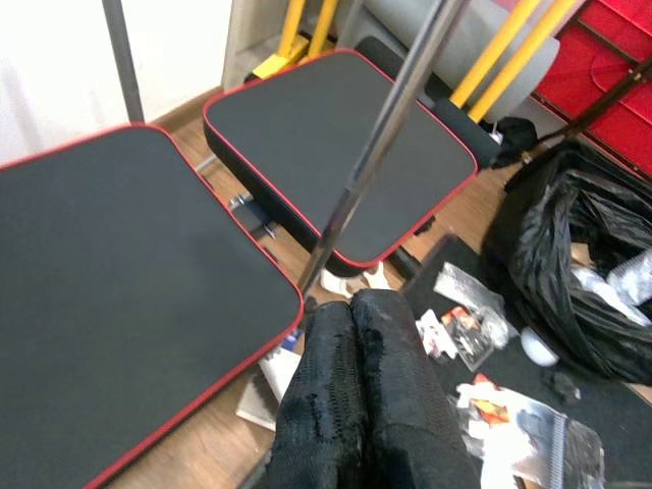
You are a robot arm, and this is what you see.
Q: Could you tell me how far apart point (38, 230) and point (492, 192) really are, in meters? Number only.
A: 1.186
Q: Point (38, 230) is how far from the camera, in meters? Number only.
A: 0.334
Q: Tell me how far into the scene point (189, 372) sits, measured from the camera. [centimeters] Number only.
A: 30.9
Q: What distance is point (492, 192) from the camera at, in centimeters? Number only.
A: 125.2
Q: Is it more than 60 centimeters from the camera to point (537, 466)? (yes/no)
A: Yes
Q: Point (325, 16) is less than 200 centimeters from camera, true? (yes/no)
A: Yes
